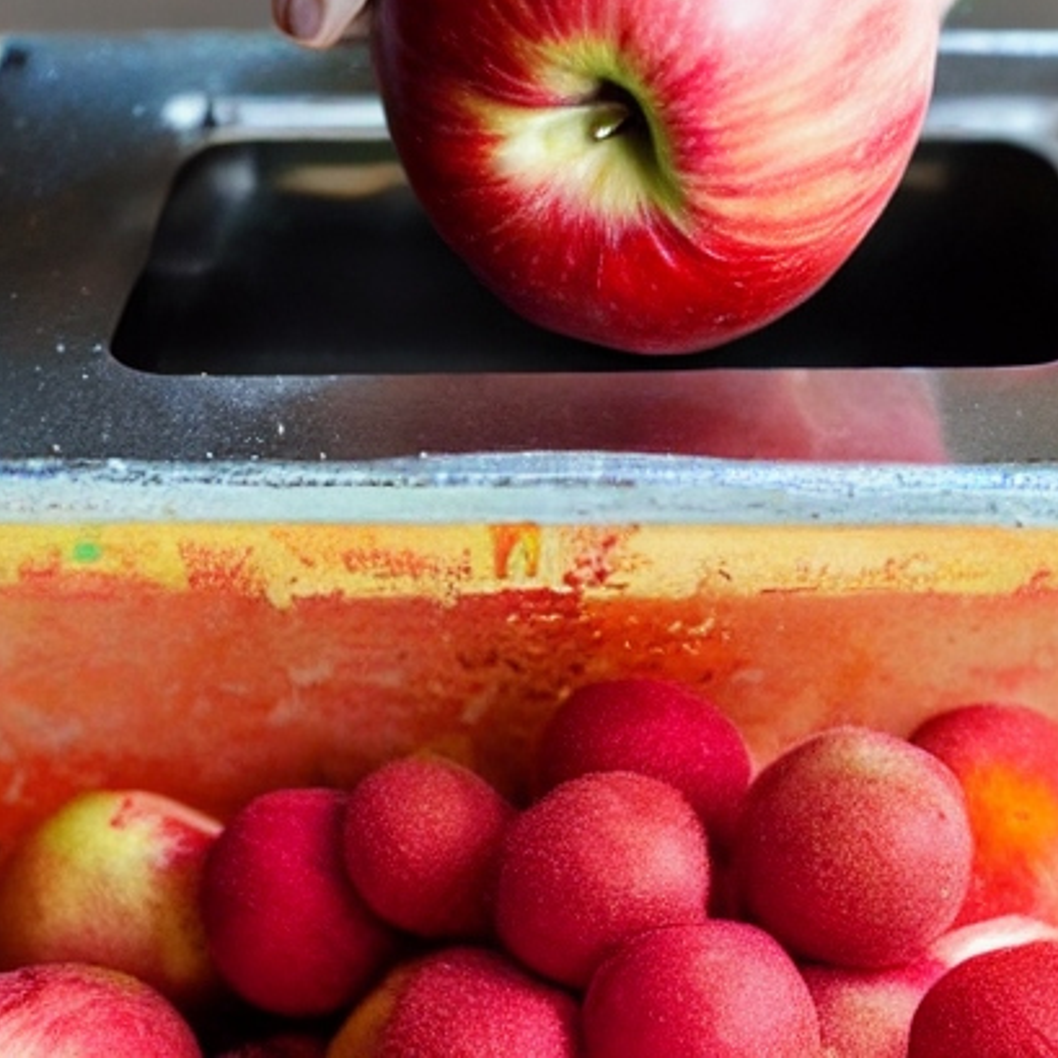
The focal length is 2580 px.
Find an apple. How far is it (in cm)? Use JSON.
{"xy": [109, 893], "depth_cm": 47.4}
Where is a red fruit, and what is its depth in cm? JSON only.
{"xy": [854, 849], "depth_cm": 42.5}
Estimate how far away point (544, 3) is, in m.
0.433
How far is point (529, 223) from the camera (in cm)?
45.8
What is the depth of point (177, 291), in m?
0.556
